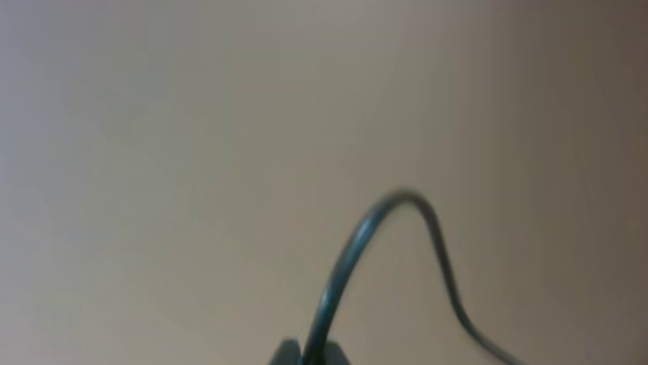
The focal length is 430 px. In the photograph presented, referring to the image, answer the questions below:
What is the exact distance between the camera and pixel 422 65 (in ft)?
1.297

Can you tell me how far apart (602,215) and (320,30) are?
33.9cm

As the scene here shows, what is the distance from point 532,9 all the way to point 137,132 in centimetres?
38.3

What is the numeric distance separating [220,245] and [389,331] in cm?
21.4

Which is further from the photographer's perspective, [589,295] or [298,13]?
[589,295]

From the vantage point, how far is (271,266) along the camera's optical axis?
1.490 feet

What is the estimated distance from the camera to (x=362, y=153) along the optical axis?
0.420m

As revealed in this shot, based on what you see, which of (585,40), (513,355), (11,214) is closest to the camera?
(585,40)

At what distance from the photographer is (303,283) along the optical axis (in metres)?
0.461

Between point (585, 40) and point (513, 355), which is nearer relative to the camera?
point (585, 40)

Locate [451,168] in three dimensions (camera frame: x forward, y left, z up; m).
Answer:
(0.425, -0.125, 0.014)

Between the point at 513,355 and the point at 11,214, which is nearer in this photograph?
the point at 11,214

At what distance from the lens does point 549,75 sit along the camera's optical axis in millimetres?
398

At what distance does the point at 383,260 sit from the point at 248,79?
23.0 centimetres

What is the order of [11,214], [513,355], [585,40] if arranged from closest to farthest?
[585,40]
[11,214]
[513,355]

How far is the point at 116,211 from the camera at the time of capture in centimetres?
44.3

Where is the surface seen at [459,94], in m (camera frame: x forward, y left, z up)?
(0.402, -0.124, 0.081)

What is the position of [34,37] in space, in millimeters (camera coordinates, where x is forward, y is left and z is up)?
(403, 276, 138)

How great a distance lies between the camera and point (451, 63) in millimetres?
394

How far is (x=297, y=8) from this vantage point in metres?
0.389

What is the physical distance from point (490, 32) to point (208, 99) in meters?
0.265

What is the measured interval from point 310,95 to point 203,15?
12.1 centimetres

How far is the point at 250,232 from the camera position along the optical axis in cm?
44.6
